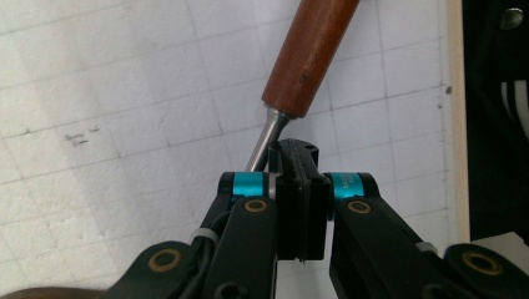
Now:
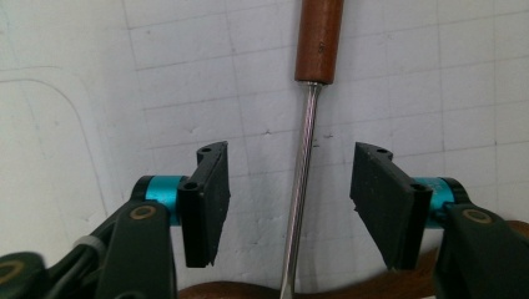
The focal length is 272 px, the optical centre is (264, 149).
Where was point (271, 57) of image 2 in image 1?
[0, 45]
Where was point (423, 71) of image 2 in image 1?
[179, 46]
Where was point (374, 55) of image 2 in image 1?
[119, 32]
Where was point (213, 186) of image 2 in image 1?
on the gripper
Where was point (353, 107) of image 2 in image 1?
[112, 95]
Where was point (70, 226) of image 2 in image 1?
out of view
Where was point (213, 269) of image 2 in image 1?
[19, 278]
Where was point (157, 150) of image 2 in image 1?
out of view
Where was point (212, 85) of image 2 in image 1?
out of view
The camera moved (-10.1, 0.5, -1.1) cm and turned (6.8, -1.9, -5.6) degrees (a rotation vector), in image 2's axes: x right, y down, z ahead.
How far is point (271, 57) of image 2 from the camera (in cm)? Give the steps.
In image 1: (0, 45)
Lens distortion: small
Without the rotation = (0, 45) rotated by (-6.8, 1.9, 5.6) degrees = (36, 60)
Shift in x = 36 - 271 = -235 px
Pixels from centre = 36 - 264 = -228 px
Depth = (focal length * move right - pixels from centre * move ahead) / shift = (272 * (-10.1) - (-228) * (-1.1)) / (-235) = (-2747.2 - 250.8) / (-235) = -2998 / (-235) = 12.8 cm
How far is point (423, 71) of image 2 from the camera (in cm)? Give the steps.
In image 1: (179, 46)
Lens distortion: small
Without the rotation = (179, 46) rotated by (-6.8, 1.9, 5.6) degrees = (200, 75)
Shift in x = 200 - 423 = -223 px
Pixels from centre = 200 - 264 = -64 px
Depth = (focal length * move right - pixels from centre * move ahead) / shift = (272 * (-10.1) - (-64) * (-1.1)) / (-223) = (-2747.2 - 70.4) / (-223) = -2817.6 / (-223) = 12.6 cm
